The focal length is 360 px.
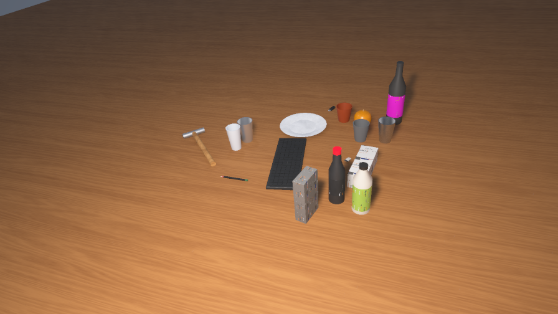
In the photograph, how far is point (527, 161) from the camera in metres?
1.463

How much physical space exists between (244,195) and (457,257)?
2.529ft

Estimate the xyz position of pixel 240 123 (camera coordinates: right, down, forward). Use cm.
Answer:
(-18.5, -15.8, 173.3)

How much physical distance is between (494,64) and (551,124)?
70.5 centimetres

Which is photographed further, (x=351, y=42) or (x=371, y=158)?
(x=351, y=42)

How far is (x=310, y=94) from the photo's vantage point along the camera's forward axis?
210.6cm

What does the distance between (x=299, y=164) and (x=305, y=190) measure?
34.7 cm

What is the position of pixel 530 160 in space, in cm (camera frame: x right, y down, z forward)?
(101.4, 1.4, 146.7)

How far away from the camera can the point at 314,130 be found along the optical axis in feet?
5.831

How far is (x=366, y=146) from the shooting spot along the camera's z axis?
152.4 cm

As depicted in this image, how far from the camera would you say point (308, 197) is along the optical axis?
4.077ft

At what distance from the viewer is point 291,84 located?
7.339ft

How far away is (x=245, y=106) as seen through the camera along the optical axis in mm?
2054

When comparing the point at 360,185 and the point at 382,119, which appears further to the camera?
the point at 382,119

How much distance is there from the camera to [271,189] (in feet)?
4.764

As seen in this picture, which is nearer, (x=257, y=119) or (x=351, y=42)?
(x=257, y=119)

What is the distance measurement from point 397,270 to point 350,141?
0.712 metres
